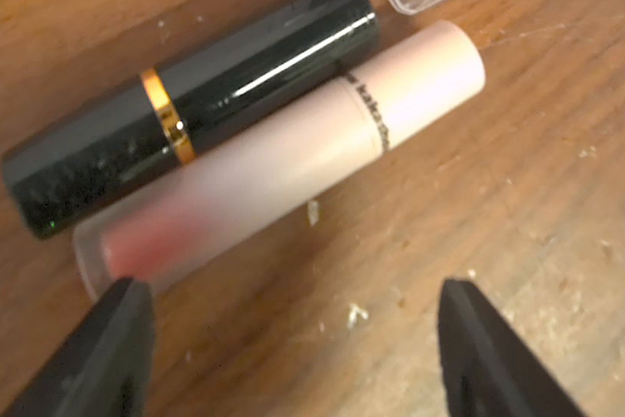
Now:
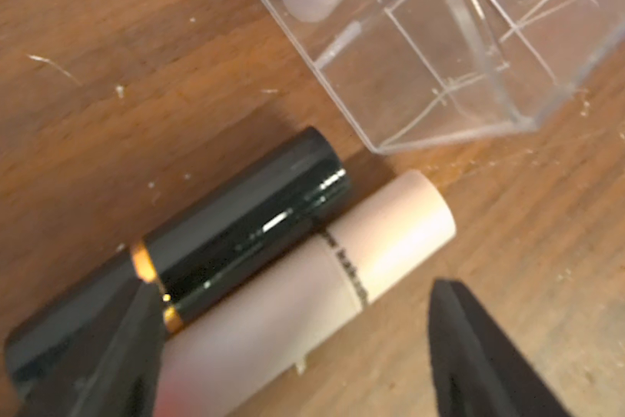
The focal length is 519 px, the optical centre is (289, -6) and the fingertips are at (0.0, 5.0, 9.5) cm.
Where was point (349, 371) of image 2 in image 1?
[363, 226]
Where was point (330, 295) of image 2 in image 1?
[353, 135]
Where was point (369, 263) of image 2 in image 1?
[395, 107]
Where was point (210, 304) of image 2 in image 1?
[224, 137]
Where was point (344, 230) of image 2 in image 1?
[369, 73]
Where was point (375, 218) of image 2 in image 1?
[402, 63]
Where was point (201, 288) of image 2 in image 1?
[216, 123]
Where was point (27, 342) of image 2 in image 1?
[25, 158]
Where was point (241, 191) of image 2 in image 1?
[262, 25]
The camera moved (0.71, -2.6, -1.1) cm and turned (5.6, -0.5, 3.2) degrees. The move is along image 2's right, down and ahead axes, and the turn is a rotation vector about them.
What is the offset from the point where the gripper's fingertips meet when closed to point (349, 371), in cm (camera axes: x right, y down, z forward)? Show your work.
In image 1: (363, 226)
Lens distortion: small, but non-square pixels can throw off triangulation
Depth: about 12.9 cm
Right of the camera: about 1.5 cm
Down from the camera: about 8.7 cm
Offset = (right, down, depth) - fingertips = (1.5, 8.7, 12.9) - (0.0, 5.0, 9.5) = (1.5, 3.7, 3.4) cm
Between the fingers? no
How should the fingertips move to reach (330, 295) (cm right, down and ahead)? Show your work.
In image 1: (353, 135)
Lens distortion: small, but non-square pixels can throw off triangulation
Depth: about 11.7 cm
Right of the camera: about 0.9 cm
Down from the camera: about 6.3 cm
Offset = (right, down, depth) - fingertips = (0.9, 6.3, 11.7) - (0.0, 5.0, 9.5) = (0.9, 1.3, 2.2) cm
Between the fingers? no
